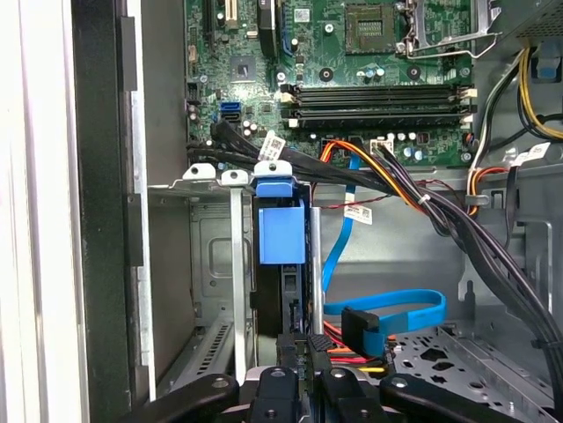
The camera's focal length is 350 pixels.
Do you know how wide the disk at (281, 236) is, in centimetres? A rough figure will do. Somewhere near 2 cm.
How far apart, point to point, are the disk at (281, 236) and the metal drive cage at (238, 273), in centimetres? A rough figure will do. Roughly 3 cm.
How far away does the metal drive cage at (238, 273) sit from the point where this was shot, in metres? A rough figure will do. About 0.17 m.
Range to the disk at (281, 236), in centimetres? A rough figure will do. Depth: 16 cm.
